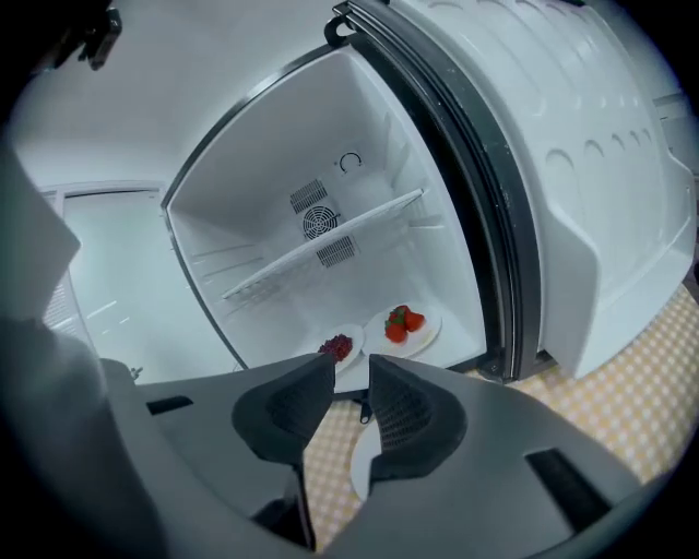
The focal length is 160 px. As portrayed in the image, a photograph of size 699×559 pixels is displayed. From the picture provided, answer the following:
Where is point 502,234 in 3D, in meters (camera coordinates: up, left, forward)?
(0.031, -0.112, 0.095)

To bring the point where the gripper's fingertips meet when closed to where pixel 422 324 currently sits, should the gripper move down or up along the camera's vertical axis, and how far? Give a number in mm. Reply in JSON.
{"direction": "down", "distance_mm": 31}

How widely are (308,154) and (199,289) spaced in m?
0.34

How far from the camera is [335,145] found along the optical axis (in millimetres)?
295

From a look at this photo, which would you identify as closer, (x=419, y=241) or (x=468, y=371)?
(x=468, y=371)

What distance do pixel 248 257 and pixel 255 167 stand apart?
0.659ft

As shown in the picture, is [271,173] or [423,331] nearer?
[423,331]

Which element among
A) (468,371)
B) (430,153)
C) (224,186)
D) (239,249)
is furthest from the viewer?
(239,249)

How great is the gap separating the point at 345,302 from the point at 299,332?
14.8 centimetres

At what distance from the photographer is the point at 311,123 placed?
0.21 metres

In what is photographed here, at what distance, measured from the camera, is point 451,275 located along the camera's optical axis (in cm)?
19.8

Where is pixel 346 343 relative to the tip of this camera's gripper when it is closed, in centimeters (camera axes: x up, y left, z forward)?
(-8.1, 0.3, 20.5)

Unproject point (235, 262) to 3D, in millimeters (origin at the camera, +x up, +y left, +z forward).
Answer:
(29, 254, 316)

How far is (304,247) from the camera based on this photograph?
208 mm

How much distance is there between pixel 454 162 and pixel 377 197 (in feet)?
0.79

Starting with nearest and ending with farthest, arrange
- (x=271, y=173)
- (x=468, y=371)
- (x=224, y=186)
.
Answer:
(x=468, y=371) → (x=224, y=186) → (x=271, y=173)

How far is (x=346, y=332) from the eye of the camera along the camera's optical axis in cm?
35.2

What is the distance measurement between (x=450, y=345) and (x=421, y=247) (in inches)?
7.22

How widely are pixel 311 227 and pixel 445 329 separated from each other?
0.34 meters

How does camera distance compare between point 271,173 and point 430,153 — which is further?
point 271,173

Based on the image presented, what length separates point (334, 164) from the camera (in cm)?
32.7

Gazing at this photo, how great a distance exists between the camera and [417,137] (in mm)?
122

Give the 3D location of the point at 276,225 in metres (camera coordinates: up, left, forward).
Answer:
(0.129, 0.192, 0.392)

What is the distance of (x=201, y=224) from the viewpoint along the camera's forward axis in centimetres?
25.5

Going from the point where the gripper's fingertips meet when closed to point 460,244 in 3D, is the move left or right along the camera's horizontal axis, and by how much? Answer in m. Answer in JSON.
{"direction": "right", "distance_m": 0.116}

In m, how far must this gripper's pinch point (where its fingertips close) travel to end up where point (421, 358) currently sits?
0.17

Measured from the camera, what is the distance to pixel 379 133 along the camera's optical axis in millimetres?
187
